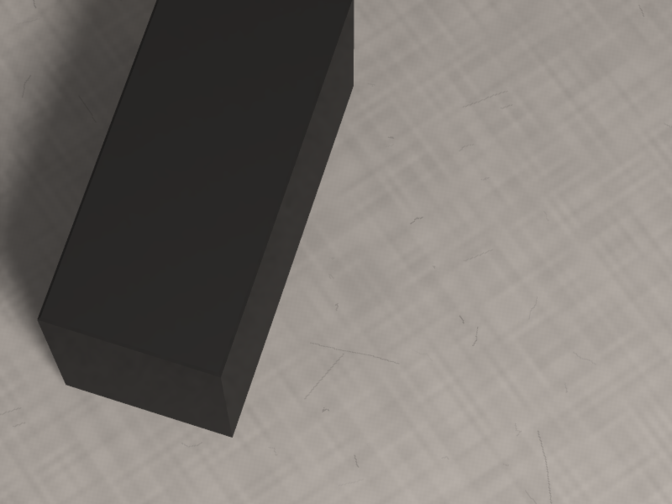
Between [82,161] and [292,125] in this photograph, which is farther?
[82,161]

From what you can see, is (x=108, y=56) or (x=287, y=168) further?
(x=108, y=56)

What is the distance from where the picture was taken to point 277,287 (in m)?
0.72

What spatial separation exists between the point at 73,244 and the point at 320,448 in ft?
0.35

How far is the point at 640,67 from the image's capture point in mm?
763

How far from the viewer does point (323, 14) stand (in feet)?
2.26

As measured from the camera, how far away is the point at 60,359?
70.1 cm

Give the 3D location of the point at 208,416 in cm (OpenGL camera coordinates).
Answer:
(-3.7, -4.7, -71.0)

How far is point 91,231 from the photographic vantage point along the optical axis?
2.202ft

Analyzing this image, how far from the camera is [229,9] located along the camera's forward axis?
0.69 m

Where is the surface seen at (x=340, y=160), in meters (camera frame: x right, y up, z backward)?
(0.001, 0.028, -0.754)

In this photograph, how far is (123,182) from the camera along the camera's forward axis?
67.5 cm

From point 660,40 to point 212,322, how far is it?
188 mm

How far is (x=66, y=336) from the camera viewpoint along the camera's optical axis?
2.204ft

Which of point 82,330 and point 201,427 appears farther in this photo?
point 201,427

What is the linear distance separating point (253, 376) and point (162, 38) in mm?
109
